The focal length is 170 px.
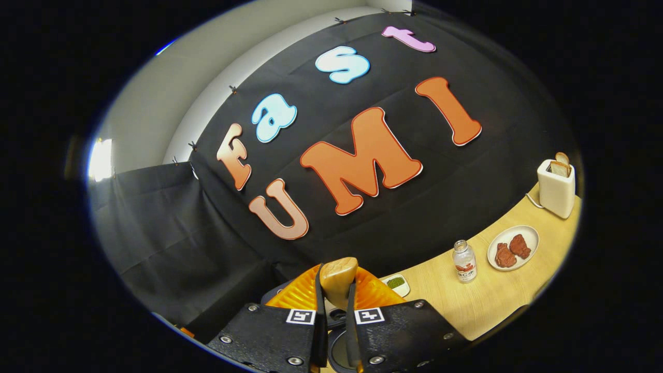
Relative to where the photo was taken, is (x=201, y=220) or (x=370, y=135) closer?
(x=370, y=135)

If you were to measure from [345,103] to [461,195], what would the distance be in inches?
22.86

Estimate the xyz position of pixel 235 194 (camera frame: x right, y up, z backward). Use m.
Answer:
(-0.558, -0.031, -0.820)

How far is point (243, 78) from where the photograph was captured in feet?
2.10

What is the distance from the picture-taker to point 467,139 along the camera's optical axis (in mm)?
430

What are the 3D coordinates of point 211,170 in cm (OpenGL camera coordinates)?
(-77.3, 13.6, -83.2)

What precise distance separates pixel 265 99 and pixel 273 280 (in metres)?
1.10

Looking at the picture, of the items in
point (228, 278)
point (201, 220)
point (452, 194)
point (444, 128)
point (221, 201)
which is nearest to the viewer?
point (444, 128)

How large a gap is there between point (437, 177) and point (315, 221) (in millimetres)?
531

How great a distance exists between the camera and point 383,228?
610 mm

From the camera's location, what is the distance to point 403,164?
0.53 metres

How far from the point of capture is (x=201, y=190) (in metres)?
0.86

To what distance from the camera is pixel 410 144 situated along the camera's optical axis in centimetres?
50.8

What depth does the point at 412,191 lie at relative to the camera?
54.5 centimetres

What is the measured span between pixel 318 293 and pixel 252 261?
92.7 centimetres

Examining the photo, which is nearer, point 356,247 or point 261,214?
point 356,247

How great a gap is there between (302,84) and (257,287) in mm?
1135

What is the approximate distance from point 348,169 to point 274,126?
0.39 meters

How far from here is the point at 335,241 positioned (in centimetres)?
69.8

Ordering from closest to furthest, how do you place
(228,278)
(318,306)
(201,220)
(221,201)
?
(318,306) < (228,278) < (201,220) < (221,201)

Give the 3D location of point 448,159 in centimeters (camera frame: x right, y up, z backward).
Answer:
(40.8, 12.2, -47.8)

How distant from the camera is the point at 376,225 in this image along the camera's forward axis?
2.020 ft
